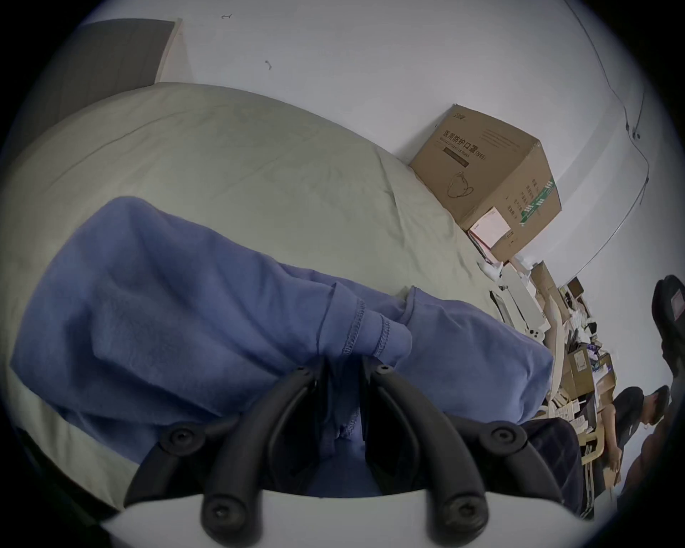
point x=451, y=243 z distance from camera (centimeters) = 44.0
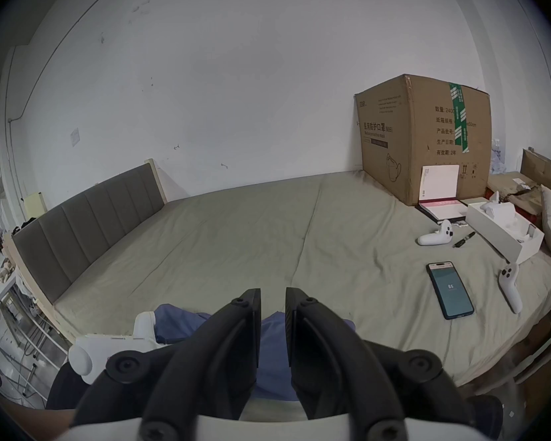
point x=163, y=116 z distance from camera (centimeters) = 106.2
